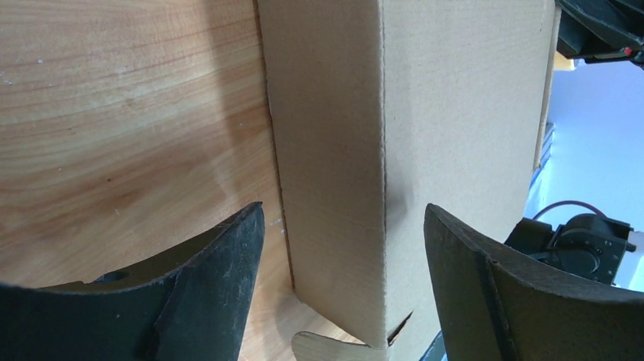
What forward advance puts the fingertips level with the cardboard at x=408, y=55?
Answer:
0.035 m
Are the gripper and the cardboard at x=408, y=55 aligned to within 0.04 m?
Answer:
No
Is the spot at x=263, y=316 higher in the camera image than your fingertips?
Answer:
No
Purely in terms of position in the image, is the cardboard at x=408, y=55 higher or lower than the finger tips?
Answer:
Higher
